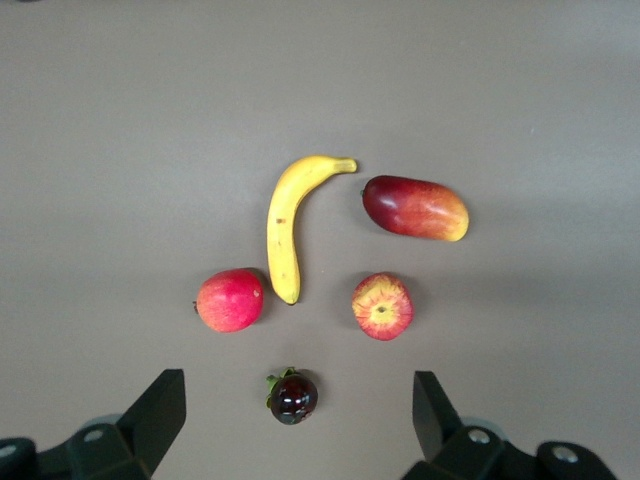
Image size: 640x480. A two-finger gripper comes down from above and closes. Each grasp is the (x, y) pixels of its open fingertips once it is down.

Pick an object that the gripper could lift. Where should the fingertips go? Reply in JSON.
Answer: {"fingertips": [[265, 208], [307, 227]]}

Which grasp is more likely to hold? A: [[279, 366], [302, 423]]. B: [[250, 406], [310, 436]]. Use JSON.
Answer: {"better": "A", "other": "misses"}

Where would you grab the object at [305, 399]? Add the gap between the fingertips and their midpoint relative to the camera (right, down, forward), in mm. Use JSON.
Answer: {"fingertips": [[261, 379], [323, 407]], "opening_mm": 87, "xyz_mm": [-40, 192, 497]}

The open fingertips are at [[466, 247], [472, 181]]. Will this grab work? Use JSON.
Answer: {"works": false, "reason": "slips"}

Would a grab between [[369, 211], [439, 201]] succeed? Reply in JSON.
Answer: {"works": false, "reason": "too_narrow"}

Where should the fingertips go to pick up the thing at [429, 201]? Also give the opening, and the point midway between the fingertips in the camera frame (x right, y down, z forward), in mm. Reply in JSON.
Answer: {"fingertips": [[406, 243], [420, 171]], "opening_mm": 84, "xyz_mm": [103, -41, 443]}

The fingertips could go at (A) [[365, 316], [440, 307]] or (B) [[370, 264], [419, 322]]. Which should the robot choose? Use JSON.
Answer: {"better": "B", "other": "finger_hits_object"}

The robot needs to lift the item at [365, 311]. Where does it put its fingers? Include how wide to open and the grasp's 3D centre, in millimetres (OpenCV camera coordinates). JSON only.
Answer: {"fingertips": [[345, 304], [420, 302]], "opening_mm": 87, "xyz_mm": [70, 70, 454]}

